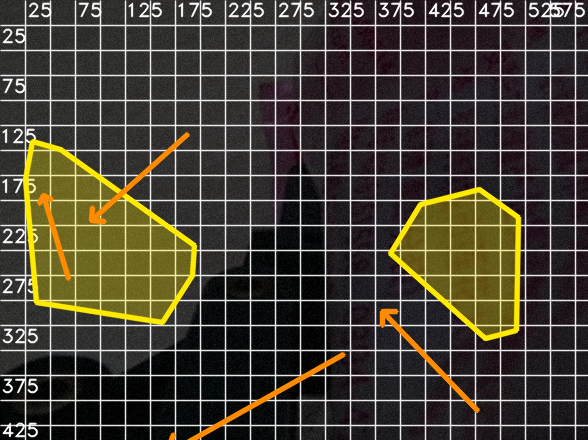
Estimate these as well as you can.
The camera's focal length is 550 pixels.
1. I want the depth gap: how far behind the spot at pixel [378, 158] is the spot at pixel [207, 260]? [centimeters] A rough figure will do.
From the viewpoint, the spot at pixel [207, 260] is farther than the spot at pixel [378, 158] by approximately 10 centimetres.
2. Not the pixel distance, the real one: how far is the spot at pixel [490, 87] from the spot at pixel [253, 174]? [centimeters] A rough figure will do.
The spot at pixel [490, 87] and the spot at pixel [253, 174] are 14 centimetres apart.
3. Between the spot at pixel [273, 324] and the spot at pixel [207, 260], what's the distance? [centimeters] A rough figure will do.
Taking depth into account, the spot at pixel [273, 324] and the spot at pixel [207, 260] are 12 centimetres apart.
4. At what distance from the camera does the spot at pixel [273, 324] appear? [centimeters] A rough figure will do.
Along the camera's viewing axis, the spot at pixel [273, 324] is 7 centimetres out.
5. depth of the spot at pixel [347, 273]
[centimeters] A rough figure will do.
The z-distance from the camera to the spot at pixel [347, 273] is 8 centimetres.
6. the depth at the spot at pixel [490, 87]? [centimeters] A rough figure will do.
The estimated depth of the spot at pixel [490, 87] from the camera is 8 centimetres.
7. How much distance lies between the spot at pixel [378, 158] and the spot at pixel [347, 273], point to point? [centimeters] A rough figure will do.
The 3D distance between the spot at pixel [378, 158] and the spot at pixel [347, 273] comes to 2 centimetres.
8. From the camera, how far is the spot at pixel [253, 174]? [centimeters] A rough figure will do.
From where the picture was taken, the spot at pixel [253, 174] is about 21 centimetres away.
